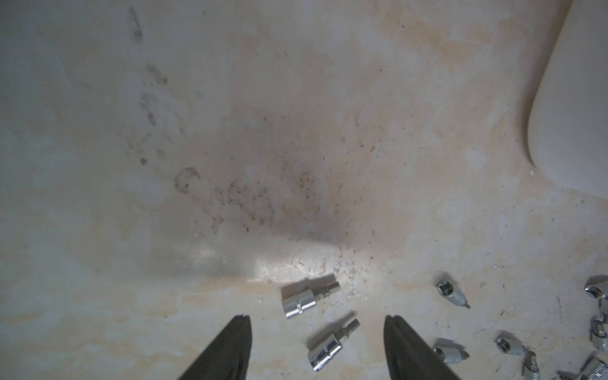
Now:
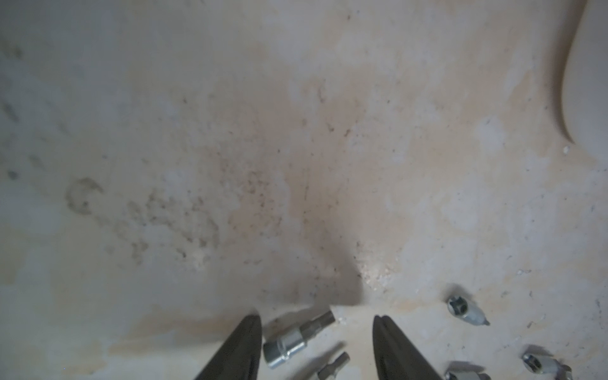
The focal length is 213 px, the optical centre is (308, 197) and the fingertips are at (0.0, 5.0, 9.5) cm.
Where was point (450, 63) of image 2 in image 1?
[448, 104]
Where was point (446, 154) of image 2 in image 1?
[442, 169]
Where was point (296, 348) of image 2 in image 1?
[309, 305]
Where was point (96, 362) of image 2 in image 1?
[171, 308]
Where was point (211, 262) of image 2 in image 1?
[265, 236]
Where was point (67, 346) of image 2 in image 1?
[153, 293]
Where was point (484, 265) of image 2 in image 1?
[468, 258]
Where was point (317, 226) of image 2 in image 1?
[344, 216]
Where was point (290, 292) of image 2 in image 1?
[319, 265]
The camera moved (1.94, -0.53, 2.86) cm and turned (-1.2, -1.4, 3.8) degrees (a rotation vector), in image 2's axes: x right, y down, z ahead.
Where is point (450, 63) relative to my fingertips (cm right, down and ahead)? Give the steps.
In image 1: (448, 104)
Lens distortion: small
With the camera's turn undone = (448, 104) rotated by (1.2, 1.4, -3.8) degrees = (450, 88)
Shift in y = 88 − 63 = 25 px
Pixels from centre = 88 − 197 = -109 px
Depth = (focal length × move down − pixels from centre × move ahead) / shift = (213 × (-0.53) − (-109) × 2.86) / 25 = (-112.89 − (-311.74)) / 25 = 198.85 / 25 = 8.0 cm
Right of the camera ≈ 5.3 cm
Down from the camera ≈ -4.7 cm
Offset = (right, down, depth) − fingertips = (5.3, -4.7, 8.0) − (0.0, 5.0, 9.5) = (5.3, -9.7, -1.5) cm
Between the fingers? no
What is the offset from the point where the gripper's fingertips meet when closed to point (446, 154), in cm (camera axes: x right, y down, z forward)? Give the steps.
In image 1: (442, 169)
Lens distortion: small
With the camera's turn undone = (442, 169) rotated by (1.2, 1.4, -3.8) degrees = (447, 155)
Shift in x = 447 − 446 = 1 px, too small to triangulate
Depth by eye ≈ 9.0 cm
Right of the camera = (x − centre x) × depth / focal length = (446 − 308) × 9.0 / 213 = 5.8 cm
Down from the camera = (y − centre y) × depth / focal length = (154 − 197) × 9.0 / 213 = -1.8 cm
Offset = (right, down, depth) − fingertips = (5.8, -1.8, 9.0) − (0.0, 5.0, 9.5) = (5.8, -6.8, -0.5) cm
Between the fingers? no
